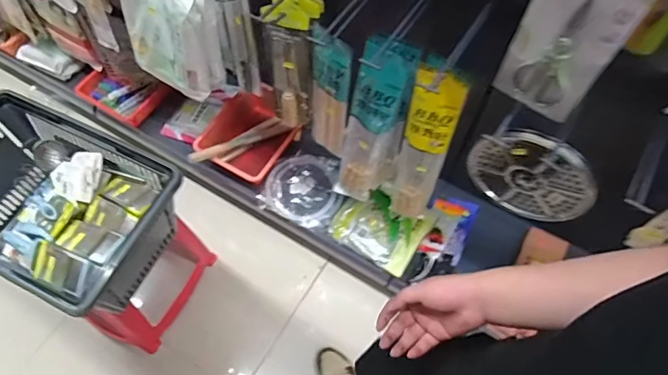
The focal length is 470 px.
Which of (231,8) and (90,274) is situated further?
(231,8)

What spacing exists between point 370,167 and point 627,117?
59.3cm

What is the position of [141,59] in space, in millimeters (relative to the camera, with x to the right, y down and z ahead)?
(-514, -340, 1233)

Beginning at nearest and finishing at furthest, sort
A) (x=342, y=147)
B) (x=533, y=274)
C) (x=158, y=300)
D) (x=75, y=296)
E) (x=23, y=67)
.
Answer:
1. (x=533, y=274)
2. (x=75, y=296)
3. (x=342, y=147)
4. (x=158, y=300)
5. (x=23, y=67)

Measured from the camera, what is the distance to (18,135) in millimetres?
1059

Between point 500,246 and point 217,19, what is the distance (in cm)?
102.7

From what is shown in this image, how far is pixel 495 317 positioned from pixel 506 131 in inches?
15.04

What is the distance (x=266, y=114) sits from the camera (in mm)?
1714

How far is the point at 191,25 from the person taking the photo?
1032 millimetres

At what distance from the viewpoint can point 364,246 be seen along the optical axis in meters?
1.413

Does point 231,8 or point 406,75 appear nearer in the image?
point 406,75

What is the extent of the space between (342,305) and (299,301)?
141mm

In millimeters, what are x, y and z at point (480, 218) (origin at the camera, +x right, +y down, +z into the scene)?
(451, 96, 1500)

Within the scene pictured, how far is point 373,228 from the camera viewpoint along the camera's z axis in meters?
1.438

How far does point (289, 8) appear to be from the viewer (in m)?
0.901

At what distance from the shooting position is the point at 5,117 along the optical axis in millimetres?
1005

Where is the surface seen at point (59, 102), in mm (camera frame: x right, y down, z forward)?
(-1114, -345, 1858)

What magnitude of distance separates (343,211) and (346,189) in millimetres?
292

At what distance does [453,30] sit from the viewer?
3.838 feet

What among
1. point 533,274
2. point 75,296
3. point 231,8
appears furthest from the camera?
point 231,8

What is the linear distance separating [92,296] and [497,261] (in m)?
1.105

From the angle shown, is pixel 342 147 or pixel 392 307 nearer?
pixel 392 307

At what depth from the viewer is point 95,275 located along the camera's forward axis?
0.866 meters
